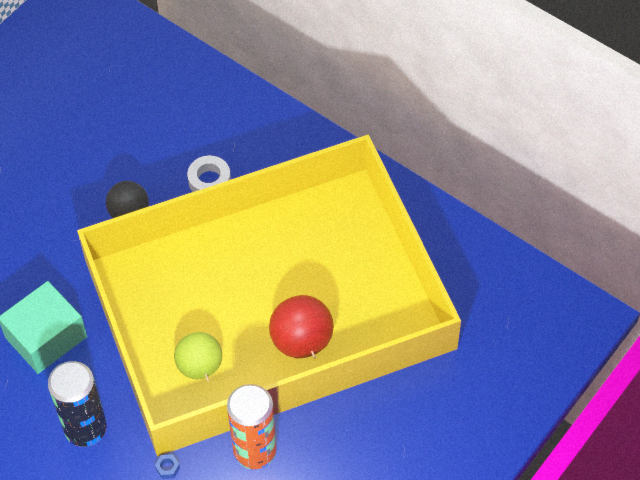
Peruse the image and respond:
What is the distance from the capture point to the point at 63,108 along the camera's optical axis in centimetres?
224.7

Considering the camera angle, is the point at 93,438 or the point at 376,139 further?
the point at 376,139

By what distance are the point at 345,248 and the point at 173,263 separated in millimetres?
226

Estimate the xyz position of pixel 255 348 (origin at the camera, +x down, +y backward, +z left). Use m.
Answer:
(0.137, -2.045, 0.082)

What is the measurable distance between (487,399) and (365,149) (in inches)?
14.81

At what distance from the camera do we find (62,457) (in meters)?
1.974

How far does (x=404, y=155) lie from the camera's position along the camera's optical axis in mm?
2541

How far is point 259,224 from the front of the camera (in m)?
2.141

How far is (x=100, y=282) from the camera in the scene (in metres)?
2.015

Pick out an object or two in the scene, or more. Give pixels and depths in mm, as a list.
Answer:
- nut (167, 460): 1963 mm

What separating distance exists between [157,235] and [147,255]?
0.097ft

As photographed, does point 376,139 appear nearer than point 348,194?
No

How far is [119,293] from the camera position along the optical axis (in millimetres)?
2089

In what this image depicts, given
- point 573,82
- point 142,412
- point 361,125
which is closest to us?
point 142,412

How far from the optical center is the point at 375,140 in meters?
2.566

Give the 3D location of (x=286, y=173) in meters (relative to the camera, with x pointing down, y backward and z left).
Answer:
(-0.087, -2.119, 0.044)

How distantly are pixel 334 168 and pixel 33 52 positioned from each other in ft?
1.584

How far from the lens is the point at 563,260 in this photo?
245.8 cm
